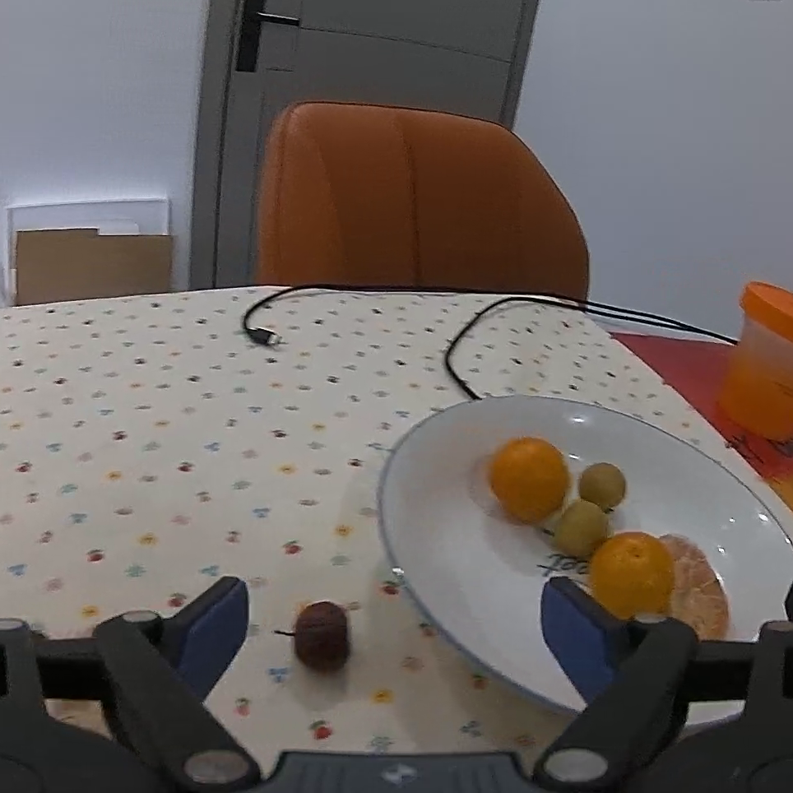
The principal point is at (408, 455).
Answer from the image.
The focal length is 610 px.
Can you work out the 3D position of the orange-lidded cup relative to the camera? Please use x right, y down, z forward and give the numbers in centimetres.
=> [29.1, -7.7, 38.3]
